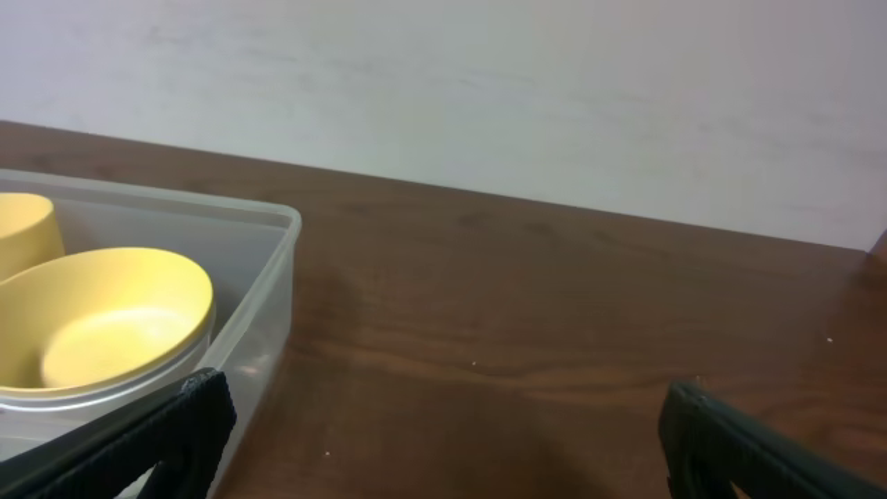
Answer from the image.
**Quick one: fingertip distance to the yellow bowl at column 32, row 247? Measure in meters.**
0.31 m

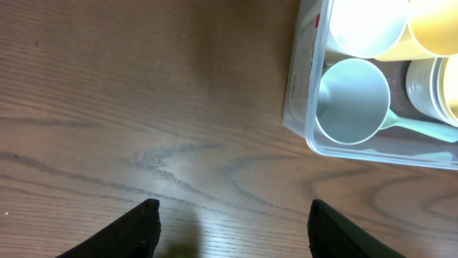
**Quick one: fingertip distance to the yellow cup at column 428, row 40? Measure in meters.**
0.26 m

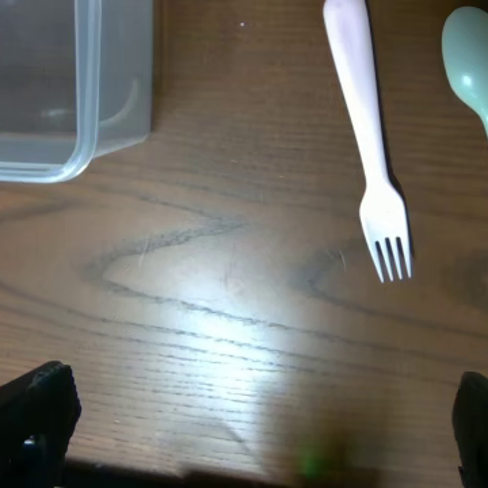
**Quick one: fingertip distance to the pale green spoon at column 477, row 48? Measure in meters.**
0.21 m

